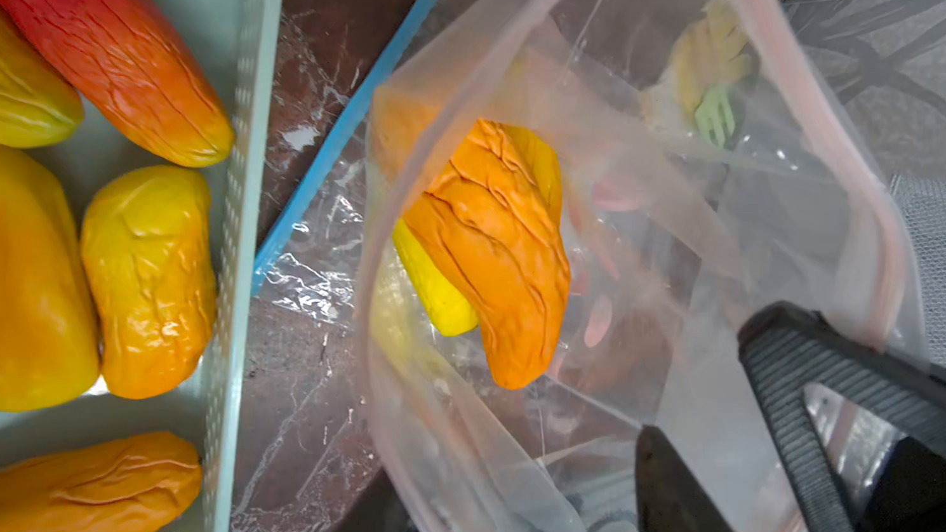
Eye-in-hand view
Input: Which direction of camera yaw, left or right, would bring the yellow mango at (x=147, y=261) closer to the middle of the image?
Output: left
Input: To move the yellow mango at (x=147, y=261) toward the middle of the image, do I slide it left or right?
Output: right
